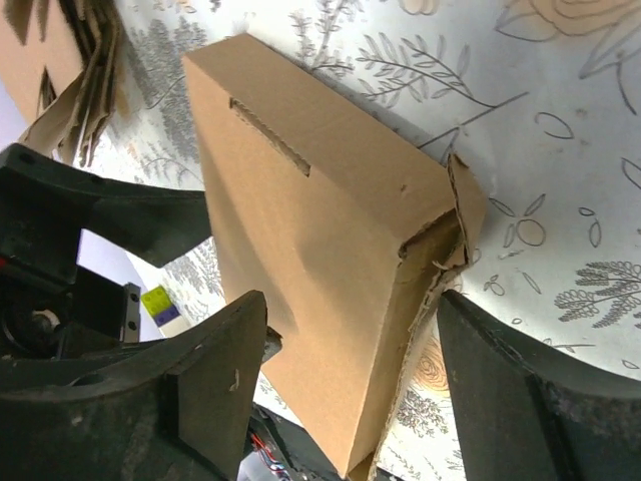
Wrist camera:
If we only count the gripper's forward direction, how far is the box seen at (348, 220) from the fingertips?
8 millimeters
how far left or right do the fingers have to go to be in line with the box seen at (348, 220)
left: 1 millimeter
